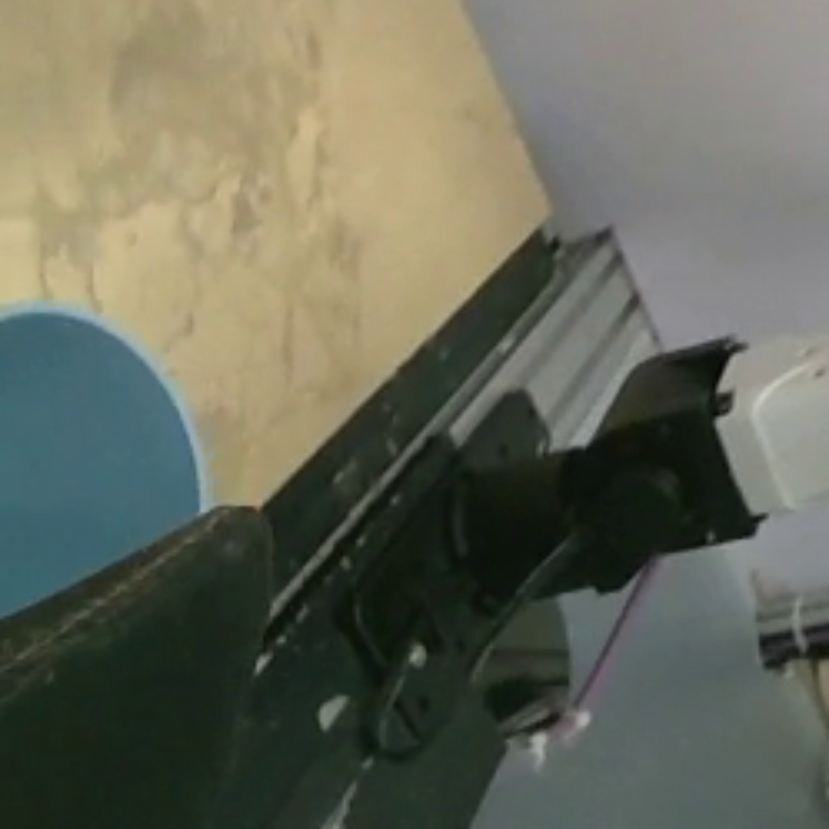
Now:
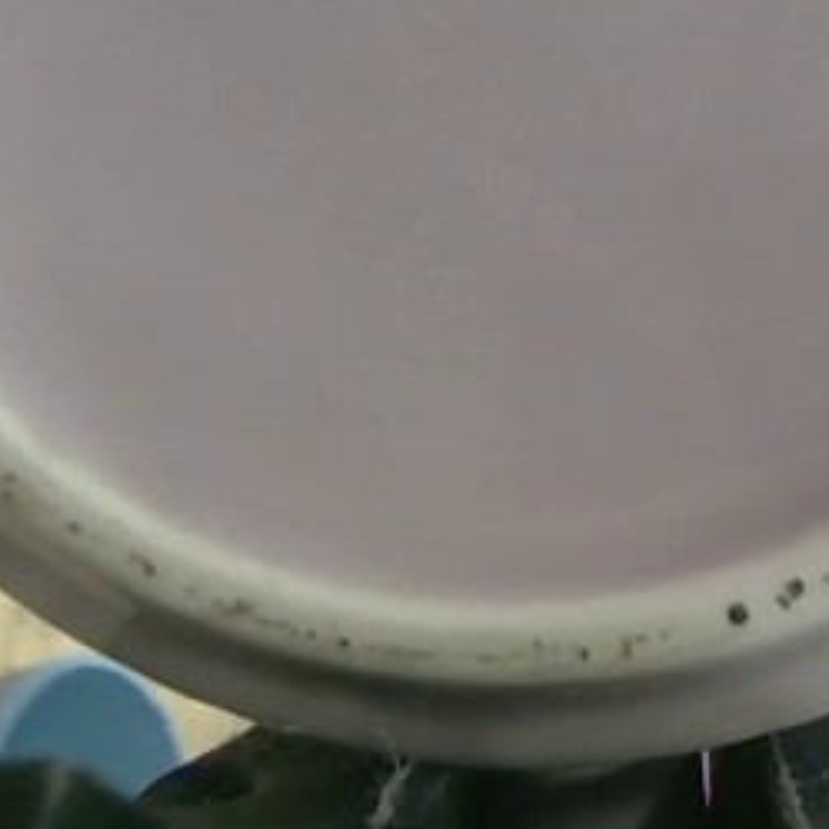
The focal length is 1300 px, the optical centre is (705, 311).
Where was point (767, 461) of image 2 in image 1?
out of view
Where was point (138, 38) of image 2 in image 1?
out of view
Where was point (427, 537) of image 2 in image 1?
out of view
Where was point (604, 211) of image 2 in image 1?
out of view
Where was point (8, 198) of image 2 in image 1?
out of view
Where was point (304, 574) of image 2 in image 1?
out of view
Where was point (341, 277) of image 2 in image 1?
out of view
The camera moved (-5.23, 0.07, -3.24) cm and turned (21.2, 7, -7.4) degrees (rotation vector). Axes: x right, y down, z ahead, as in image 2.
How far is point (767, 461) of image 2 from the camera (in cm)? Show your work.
In image 1: out of view, so can't triangulate
Estimated depth ≈ 7.1 cm
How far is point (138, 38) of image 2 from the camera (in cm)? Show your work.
In image 1: out of view, so can't triangulate
Estimated depth ≈ 7.4 cm
